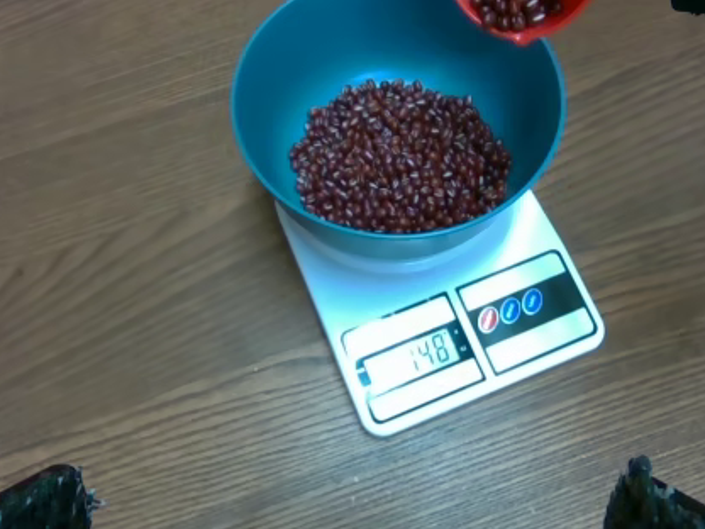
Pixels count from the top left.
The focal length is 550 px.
### Which way should you move, and how far in each direction, so you point directly at the blue bowl near x=256, y=99?
Options: 5.4 cm left and 4.0 cm up | 5.4 cm left and 4.0 cm down | 5.4 cm right and 4.0 cm down | 5.4 cm right and 4.0 cm up
5.4 cm left and 4.0 cm up

### Would the hand remain short of the blue bowl near x=256, y=99 following a 50 cm forward move along its axis?
Options: No | Yes
No

### Quick one: fingertip distance to the white scale near x=492, y=343?
Options: 23.6 cm | 39.5 cm
23.6 cm

